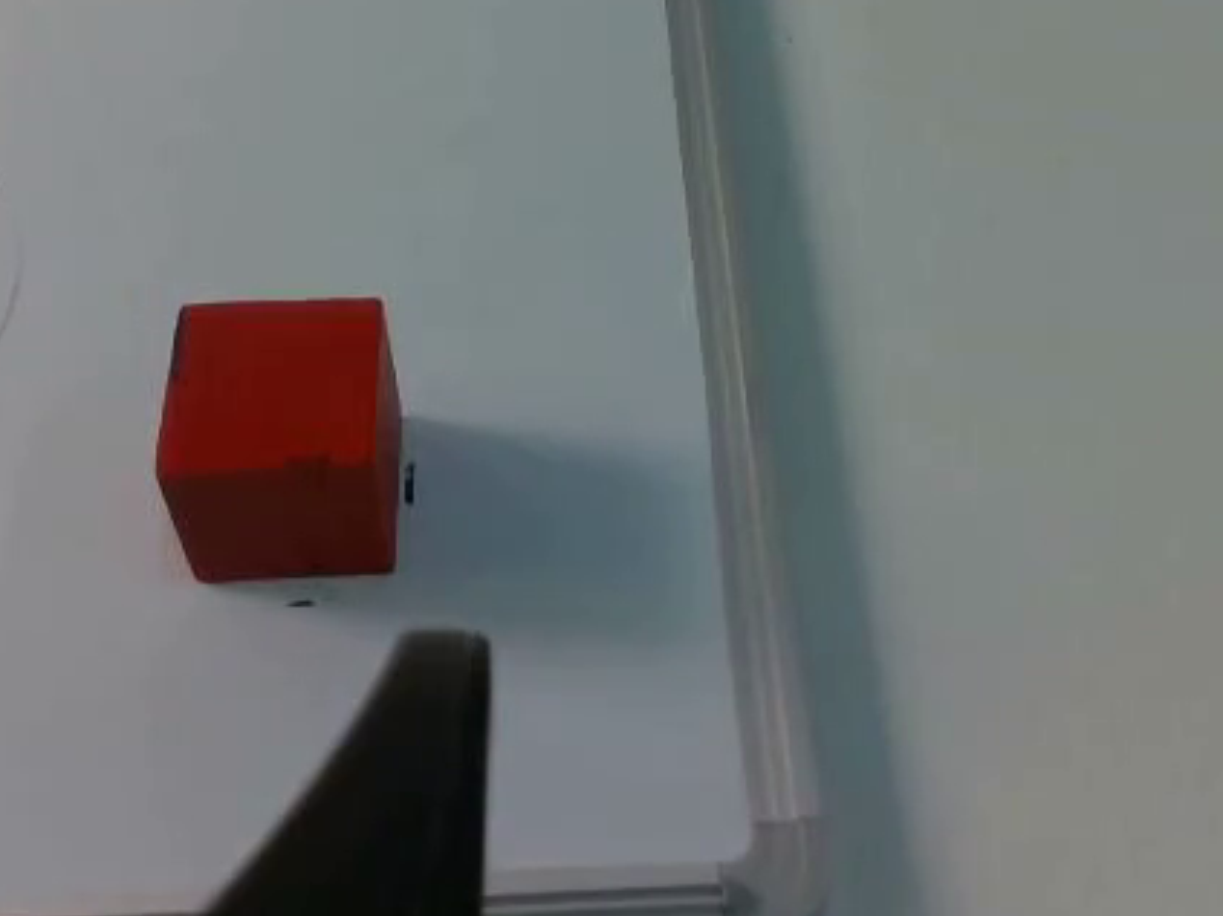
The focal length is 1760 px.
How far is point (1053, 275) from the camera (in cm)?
49.5
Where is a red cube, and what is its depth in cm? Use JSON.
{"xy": [281, 403], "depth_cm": 40.5}
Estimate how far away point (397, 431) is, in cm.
44.2
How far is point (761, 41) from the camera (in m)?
0.566
